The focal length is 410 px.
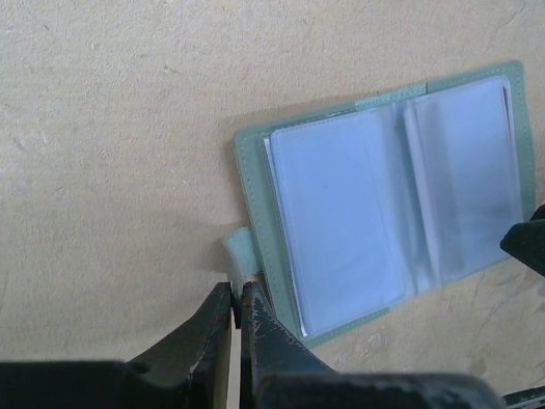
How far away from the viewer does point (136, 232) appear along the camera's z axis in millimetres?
162

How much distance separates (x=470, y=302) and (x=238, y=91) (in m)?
0.172

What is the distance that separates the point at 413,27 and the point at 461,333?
0.543 feet

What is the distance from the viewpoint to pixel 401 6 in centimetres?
19.0

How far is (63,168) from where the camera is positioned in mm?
151

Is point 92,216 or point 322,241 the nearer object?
point 92,216

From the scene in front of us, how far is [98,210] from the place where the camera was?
0.157 m

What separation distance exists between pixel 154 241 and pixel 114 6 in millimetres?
90

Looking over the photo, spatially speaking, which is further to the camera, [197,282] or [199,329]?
[197,282]

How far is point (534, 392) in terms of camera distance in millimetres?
256

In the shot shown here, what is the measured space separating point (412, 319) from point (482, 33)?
0.150 meters

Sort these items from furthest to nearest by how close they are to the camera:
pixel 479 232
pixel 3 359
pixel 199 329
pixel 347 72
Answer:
pixel 479 232
pixel 347 72
pixel 3 359
pixel 199 329

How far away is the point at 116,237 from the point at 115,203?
0.044ft

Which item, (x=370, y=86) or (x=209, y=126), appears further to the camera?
(x=370, y=86)

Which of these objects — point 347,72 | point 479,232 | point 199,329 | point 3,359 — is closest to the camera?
point 199,329

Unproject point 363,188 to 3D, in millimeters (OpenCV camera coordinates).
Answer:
(41, -7, 185)

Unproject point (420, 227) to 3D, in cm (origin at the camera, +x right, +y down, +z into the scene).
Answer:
(7.3, 1.2, 19.9)

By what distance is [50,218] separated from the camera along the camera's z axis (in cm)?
15.1

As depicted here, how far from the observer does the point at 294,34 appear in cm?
17.5

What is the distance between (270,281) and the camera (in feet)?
0.579

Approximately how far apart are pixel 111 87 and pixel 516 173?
0.203 metres

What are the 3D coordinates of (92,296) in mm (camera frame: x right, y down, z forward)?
(-73, 37, 159)

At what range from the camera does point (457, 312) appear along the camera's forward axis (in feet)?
0.738
